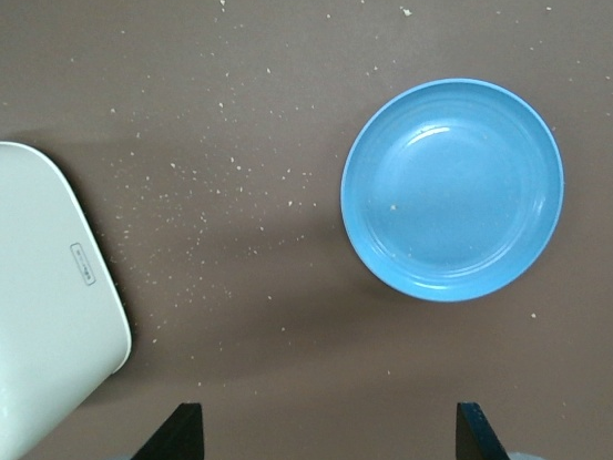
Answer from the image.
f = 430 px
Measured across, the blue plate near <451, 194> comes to one hundred ninety-eight millimetres.
